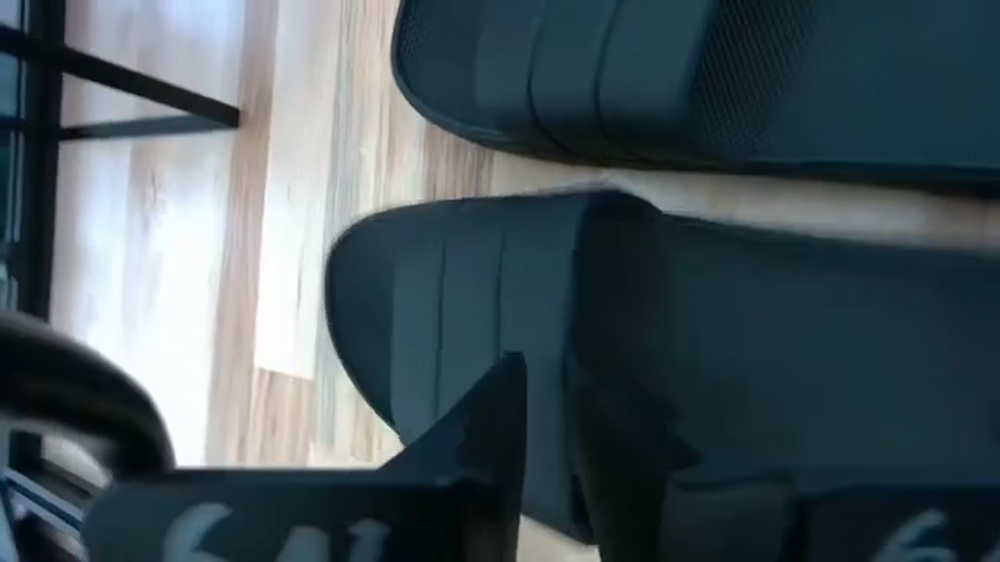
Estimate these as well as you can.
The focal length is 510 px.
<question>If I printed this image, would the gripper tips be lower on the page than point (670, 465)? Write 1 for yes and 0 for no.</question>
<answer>0</answer>
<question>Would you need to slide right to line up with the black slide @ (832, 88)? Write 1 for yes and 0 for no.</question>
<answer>1</answer>
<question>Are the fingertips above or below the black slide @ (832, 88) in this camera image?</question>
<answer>below</answer>
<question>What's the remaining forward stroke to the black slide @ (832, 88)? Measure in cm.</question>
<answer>3.2 cm</answer>
